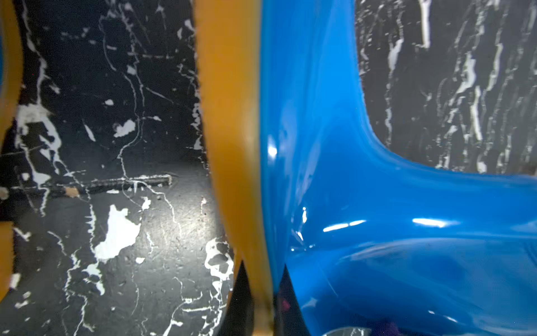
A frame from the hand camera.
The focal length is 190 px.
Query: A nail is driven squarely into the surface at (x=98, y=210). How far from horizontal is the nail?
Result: 90°
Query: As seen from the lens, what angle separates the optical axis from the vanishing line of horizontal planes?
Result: 66°
